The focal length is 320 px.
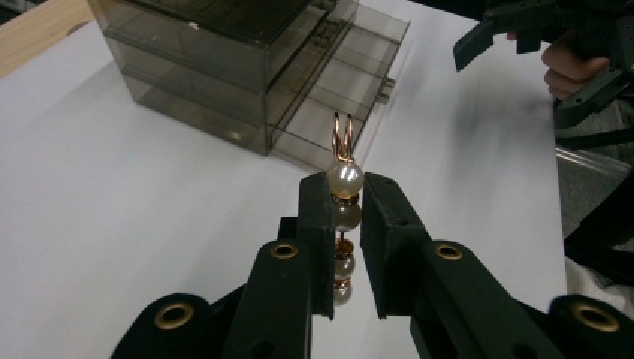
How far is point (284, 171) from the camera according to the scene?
26.9 cm

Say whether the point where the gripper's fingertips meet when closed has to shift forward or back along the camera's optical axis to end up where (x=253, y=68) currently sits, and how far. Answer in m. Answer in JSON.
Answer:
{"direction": "forward", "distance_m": 0.089}

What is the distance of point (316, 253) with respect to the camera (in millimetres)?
77

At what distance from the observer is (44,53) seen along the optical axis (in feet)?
1.015

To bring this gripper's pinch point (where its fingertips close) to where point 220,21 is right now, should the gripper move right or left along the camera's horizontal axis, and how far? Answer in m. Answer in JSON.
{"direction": "left", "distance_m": 0.068}

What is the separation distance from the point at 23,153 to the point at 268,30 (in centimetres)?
21.6

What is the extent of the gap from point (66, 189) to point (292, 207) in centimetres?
16.7

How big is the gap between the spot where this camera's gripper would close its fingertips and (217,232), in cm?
14.9

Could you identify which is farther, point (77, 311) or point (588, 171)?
point (588, 171)

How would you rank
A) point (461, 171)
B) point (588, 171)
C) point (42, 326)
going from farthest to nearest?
point (588, 171)
point (461, 171)
point (42, 326)

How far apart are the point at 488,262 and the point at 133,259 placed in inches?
10.09

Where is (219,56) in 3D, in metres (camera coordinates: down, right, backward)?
(-0.078, -0.062, -0.206)

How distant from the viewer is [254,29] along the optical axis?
19.6 centimetres

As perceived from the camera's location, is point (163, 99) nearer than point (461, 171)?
Yes

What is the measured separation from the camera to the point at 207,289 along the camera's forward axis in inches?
8.32

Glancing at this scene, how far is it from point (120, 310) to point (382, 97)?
0.869 ft

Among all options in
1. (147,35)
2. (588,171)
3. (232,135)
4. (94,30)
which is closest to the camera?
(147,35)

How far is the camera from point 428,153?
0.983 feet

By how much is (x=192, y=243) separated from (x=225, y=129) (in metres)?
0.095

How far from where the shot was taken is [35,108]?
273 mm

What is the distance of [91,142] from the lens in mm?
261

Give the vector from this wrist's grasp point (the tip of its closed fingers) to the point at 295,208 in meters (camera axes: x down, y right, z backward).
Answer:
(0.016, -0.026, -0.138)

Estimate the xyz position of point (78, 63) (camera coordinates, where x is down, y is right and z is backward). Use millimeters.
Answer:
(-110, -226, -306)

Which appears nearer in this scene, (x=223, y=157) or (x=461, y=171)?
(x=223, y=157)

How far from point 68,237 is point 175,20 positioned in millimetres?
161

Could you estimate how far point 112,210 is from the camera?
0.233 meters

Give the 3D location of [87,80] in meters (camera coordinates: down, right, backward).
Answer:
(-0.092, -0.211, -0.297)
